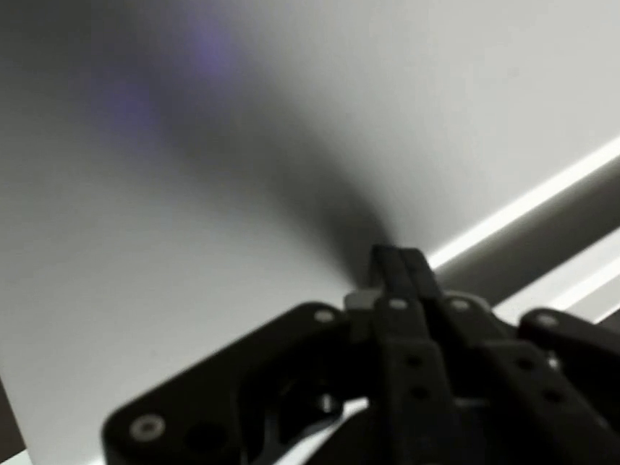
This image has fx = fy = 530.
Camera distance of the spot at (x=422, y=262)?
(a) 16.3 cm
(b) 11.3 cm
(c) 23.5 cm
a
Distance of the spot at (x=509, y=104) from the lens?
(a) 18.1 cm
(b) 9.0 cm
a
Tell me how far into the scene the spot at (x=334, y=163) sits, measured from the camera.
(a) 17.3 cm
(b) 32.8 cm
a
What's the camera depth reading for the spot at (x=409, y=393)?
(a) 5.3 cm
(b) 9.1 cm
b
Tell me if the spot at (x=380, y=168) is nearer to the camera than 7 cm.
(a) Yes
(b) No
b
Estimate the camera's range to the spot at (x=270, y=426).
(a) 7.1 cm
(b) 11.3 cm
b
